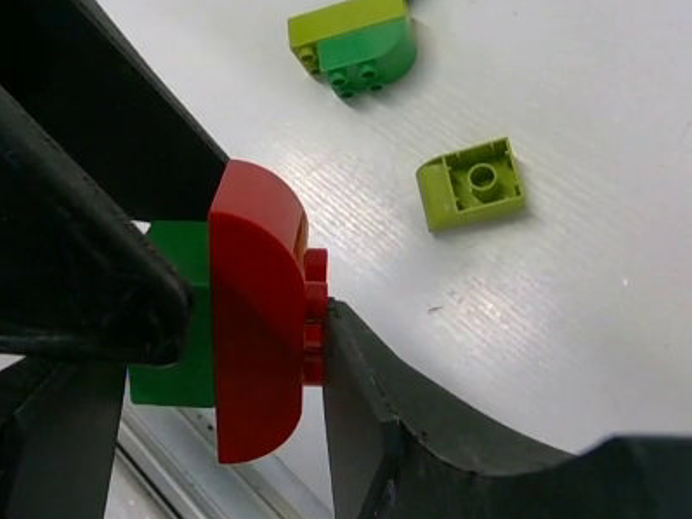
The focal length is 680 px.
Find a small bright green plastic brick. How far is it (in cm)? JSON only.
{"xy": [467, 186], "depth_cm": 33.0}
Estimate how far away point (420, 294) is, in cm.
33.8
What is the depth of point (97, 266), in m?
0.099
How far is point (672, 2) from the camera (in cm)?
32.5
